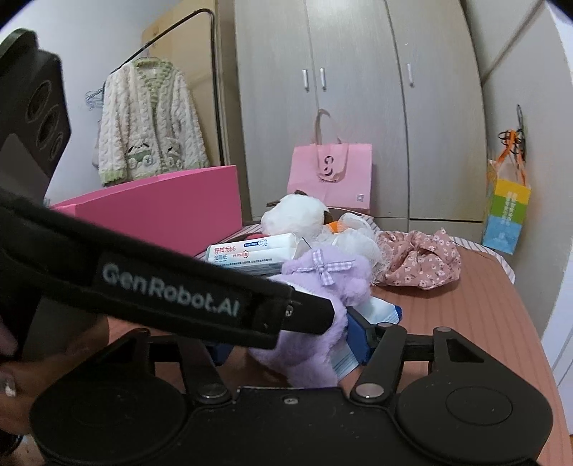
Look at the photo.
Estimate how far the purple plush at 322,280 lies from the spot at 97,199 in the physical scene.
Answer: ~21.7 centimetres
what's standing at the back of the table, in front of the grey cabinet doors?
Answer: It's a pink bag with a handle.
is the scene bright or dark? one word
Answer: Bright
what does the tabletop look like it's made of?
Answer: It looks like brown wood or a wood-look laminate.
How much farther from the camera is the spot at 268,116 than the purple plush at 322,280?
Answer: Approximately 89.2 centimetres.
I need to know if the spot at 97,199 is closer than 40 centimetres to the camera.
Answer: Yes
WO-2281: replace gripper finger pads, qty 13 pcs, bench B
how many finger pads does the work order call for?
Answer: The work order calls for 13 pcs.
